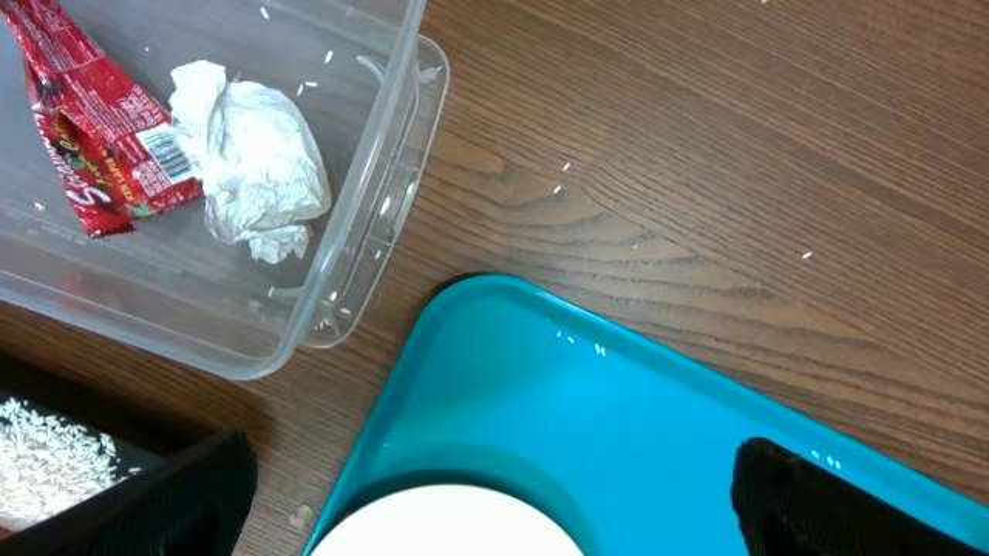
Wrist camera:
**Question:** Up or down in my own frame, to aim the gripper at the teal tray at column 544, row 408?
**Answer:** down

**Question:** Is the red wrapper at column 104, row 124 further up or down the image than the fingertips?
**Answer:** up

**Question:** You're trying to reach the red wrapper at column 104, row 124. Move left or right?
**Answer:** left

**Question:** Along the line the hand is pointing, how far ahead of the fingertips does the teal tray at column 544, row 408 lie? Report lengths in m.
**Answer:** about 0.170m

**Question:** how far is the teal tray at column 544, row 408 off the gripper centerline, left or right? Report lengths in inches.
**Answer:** 1.2in right

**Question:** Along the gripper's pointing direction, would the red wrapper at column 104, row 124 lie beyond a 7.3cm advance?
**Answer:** yes

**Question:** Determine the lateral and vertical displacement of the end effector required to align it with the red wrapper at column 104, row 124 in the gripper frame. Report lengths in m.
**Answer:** 0.188m left, 0.034m up

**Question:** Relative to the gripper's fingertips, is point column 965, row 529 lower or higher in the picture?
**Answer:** lower

